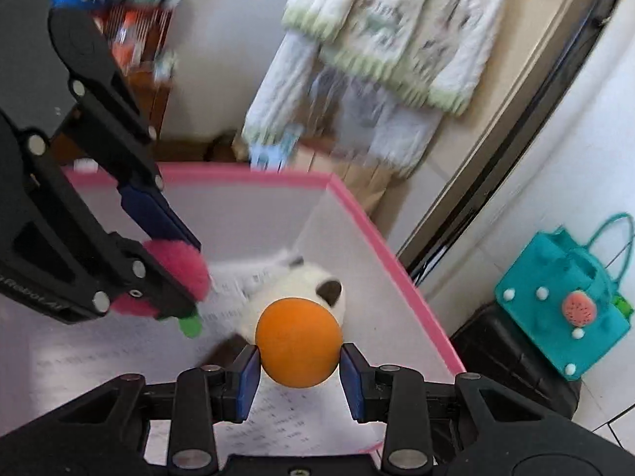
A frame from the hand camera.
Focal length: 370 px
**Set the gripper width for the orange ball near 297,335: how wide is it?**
3.5 cm

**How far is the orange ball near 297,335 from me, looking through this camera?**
14.4 cm

